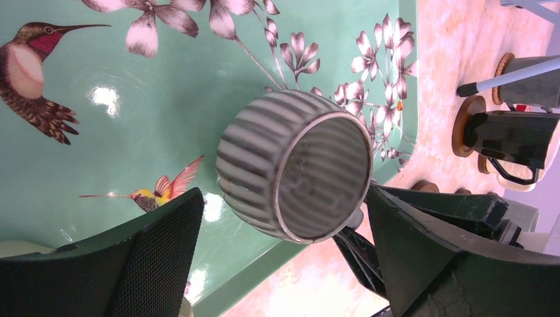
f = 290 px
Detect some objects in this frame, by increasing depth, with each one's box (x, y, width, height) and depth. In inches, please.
green floral tray: [0, 0, 418, 316], 6.4 in
gray ribbed ceramic cup: [217, 90, 155, 154], 8.4 in
black mug: [464, 110, 96, 75], 16.1 in
round wooden coaster: [452, 95, 34, 62], 18.7 in
gray cup: [499, 55, 61, 53], 19.1 in
round wooden coaster: [492, 53, 23, 53], 21.1 in
round wooden coaster: [477, 155, 13, 19], 23.0 in

